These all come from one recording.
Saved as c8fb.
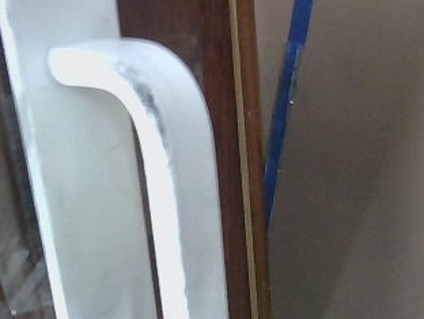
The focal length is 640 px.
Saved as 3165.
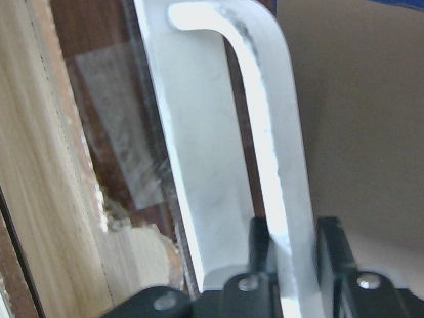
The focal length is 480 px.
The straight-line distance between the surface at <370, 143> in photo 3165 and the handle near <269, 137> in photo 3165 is twenty centimetres.
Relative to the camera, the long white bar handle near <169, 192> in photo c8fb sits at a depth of eleven centimetres.
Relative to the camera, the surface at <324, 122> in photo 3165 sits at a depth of thirty-three centimetres.
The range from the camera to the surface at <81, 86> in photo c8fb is thirteen centimetres.
